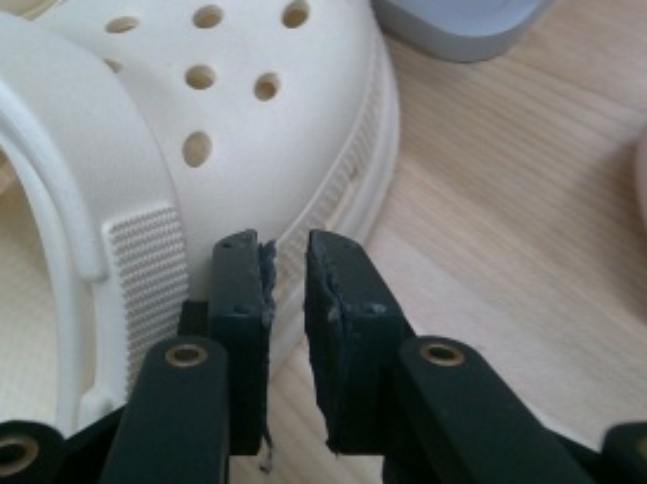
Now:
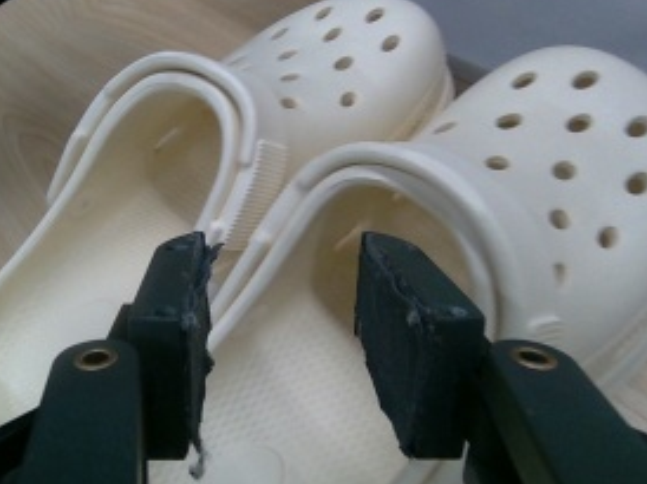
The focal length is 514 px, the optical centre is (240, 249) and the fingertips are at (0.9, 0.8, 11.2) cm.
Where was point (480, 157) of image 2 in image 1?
[102, 20]
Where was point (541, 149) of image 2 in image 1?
out of view
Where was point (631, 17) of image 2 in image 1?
out of view
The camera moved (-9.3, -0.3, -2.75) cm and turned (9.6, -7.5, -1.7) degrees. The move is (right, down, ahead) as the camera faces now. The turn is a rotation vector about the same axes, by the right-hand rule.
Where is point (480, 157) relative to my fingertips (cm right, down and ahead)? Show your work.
Match in image 1: (102, 20)
Lens distortion: small
With the camera's turn undone = (102, 20) rotated by (-9.6, 7.5, 1.7) degrees = (183, 118)
Shift in x = 183 - 480 = -297 px
Pixels from centre = 183 - 240 = -57 px
Depth = (focal length × move right - pixels from centre × move ahead) / shift = (514 × (-9.3) - (-57) × (-2.75)) / (-297) = (-4780.2 - 156.75) / (-297) = -4936.95 / (-297) = 16.6 cm
Right of the camera = (x - centre x) × depth / focal length = (480 - 240) × 16.6 / 514 = 7.8 cm
Down from the camera = (y - centre y) × depth / focal length = (157 - 249) × 16.6 / 514 = -3.0 cm
From the fingertips = (right, down, depth) - fingertips = (7.8, -3.0, 16.6) - (0.9, 0.8, 11.2) = (6.9, -3.8, 5.4) cm
Between the fingers? no
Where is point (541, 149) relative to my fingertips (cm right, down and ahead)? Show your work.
Match in image 1: out of view, so can't triangulate
Estimated depth ≈ 16.1 cm
Right of the camera = (x - centre x) × depth / focal length = (541 - 240) × 16.1 / 514 = 9.4 cm
Down from the camera = (y - centre y) × depth / focal length = (149 - 249) × 16.1 / 514 = -3.1 cm
From the fingertips = (right, down, depth) - fingertips = (9.4, -3.1, 16.1) - (0.9, 0.8, 11.2) = (8.5, -3.9, 4.9) cm
Between the fingers? no
